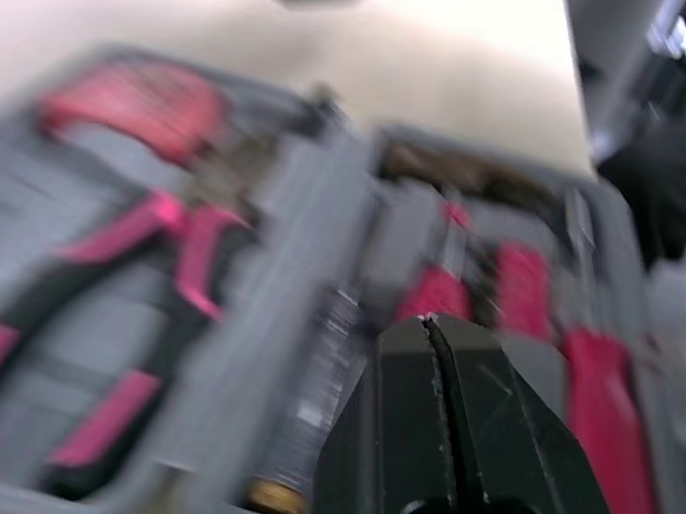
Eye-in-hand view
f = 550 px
Estimate depth: the spot at pixel (x=50, y=107). (Unit: cm)
20.7 centimeters
Estimate depth: the spot at pixel (x=435, y=135). (Unit: cm)
24.1 centimeters
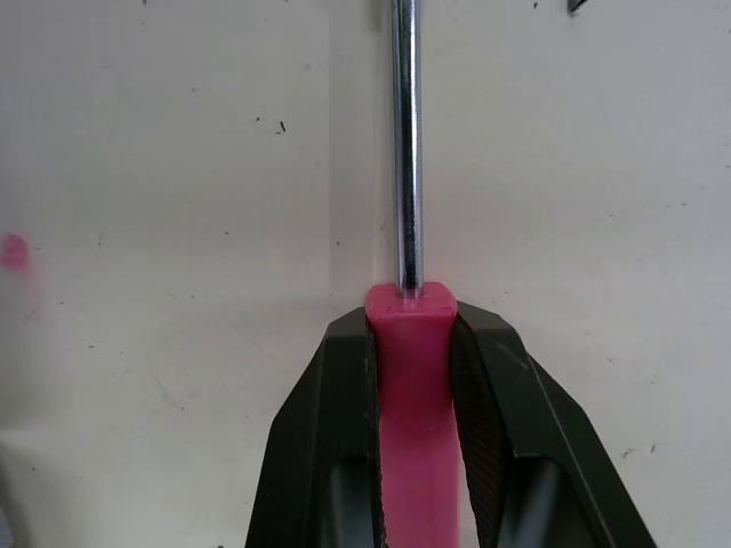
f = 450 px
Estimate depth: the spot at pixel (x=30, y=196). (Unit: cm)
9.4 centimeters
Estimate depth: the spot at pixel (x=289, y=287). (Unit: cm)
10.2 centimeters
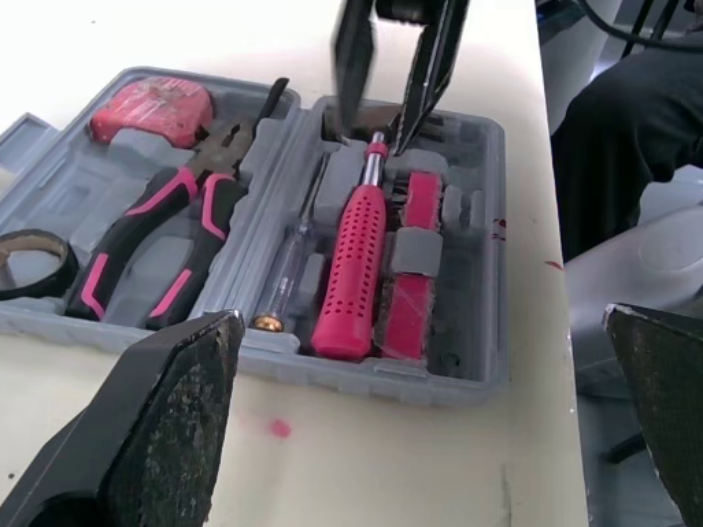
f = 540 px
Estimate depth: the spot at pixel (x=476, y=106). (Unit: cm)
36.9 centimeters
Estimate depth: the spot at pixel (x=495, y=325). (Unit: cm)
22.5 centimeters
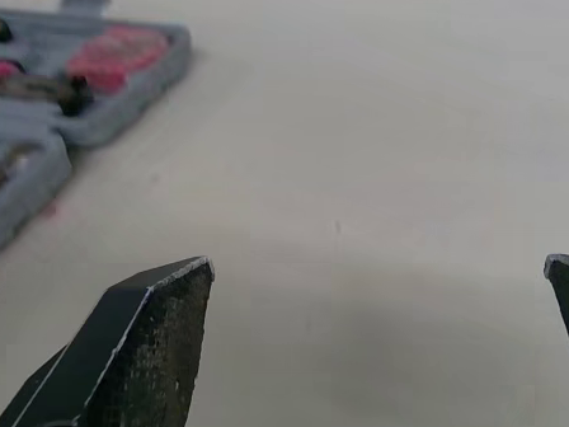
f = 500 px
Estimate depth: the spot at pixel (x=8, y=158). (Unit: cm)
26.1 centimeters
Estimate depth: the spot at pixel (x=17, y=272). (Unit: cm)
22.1 centimeters
